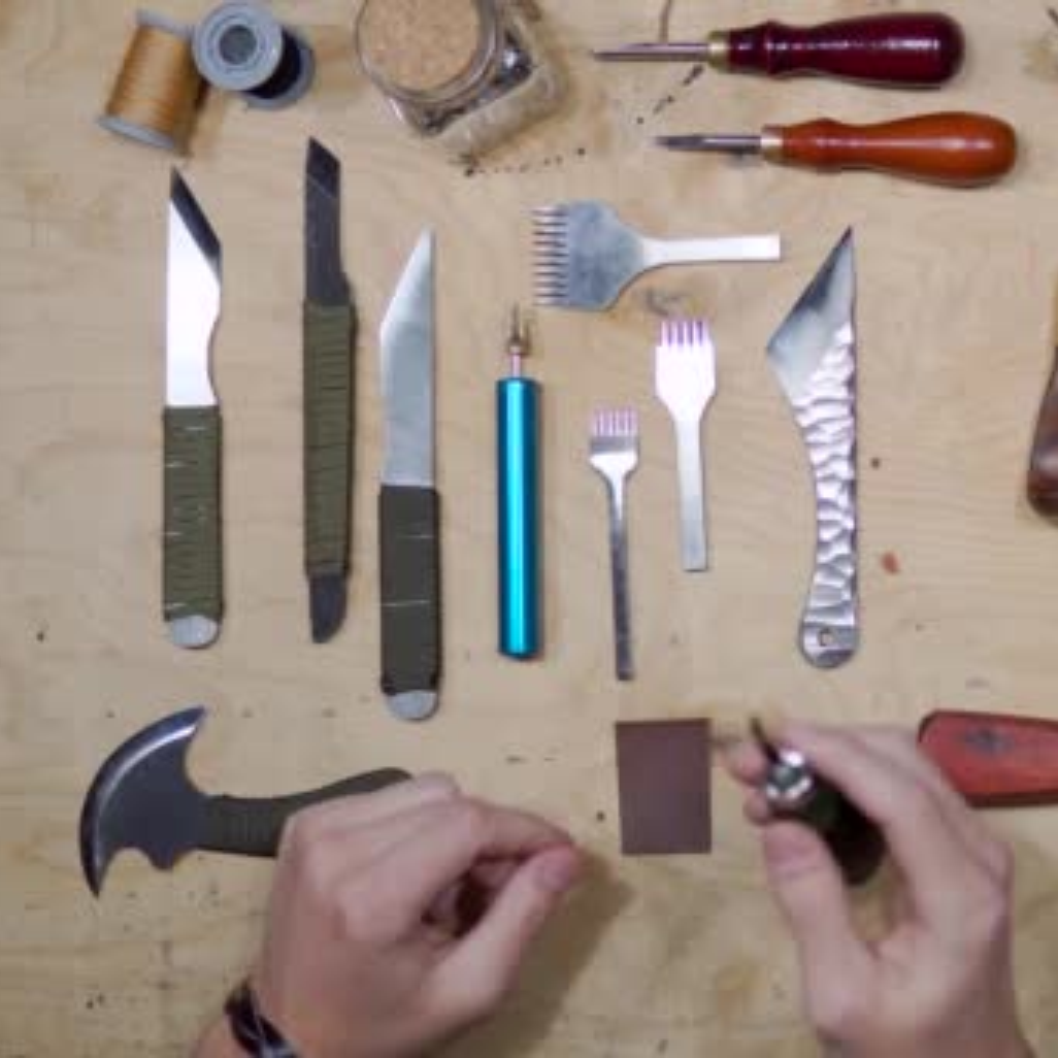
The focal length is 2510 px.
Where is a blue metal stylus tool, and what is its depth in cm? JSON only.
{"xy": [518, 502], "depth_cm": 100.9}
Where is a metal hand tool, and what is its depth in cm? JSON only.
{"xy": [326, 400], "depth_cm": 102.1}
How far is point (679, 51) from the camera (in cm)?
101.7
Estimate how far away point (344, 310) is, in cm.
102.3
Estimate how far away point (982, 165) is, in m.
1.00
